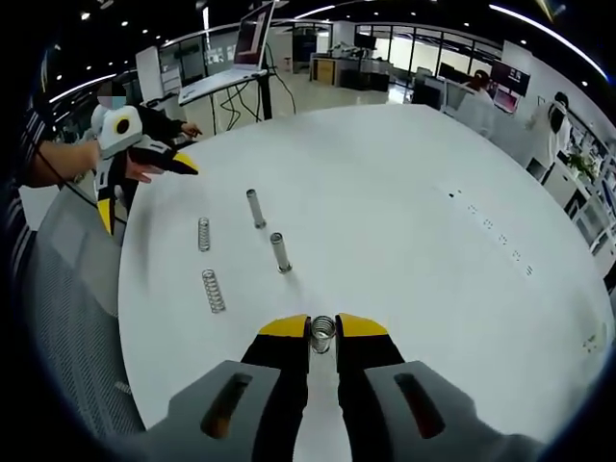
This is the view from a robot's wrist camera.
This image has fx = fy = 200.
The estimated depth of point x=297, y=58 from the camera is 4019 millimetres.
The estimated depth of point x=309, y=237 from the camera is 255 millimetres.
From point x=309, y=237 to point x=148, y=196 it is 362 millimetres.
The estimated depth of point x=342, y=91 from the camera is 3634 millimetres.
Comparing point x=148, y=196 with point x=158, y=147, the object at greater depth is point x=148, y=196.
From the viewpoint of this photo, point x=171, y=359 is 144 millimetres away.
Measured in 3D, the distance from point x=171, y=359 to point x=290, y=146 is 428 millimetres.
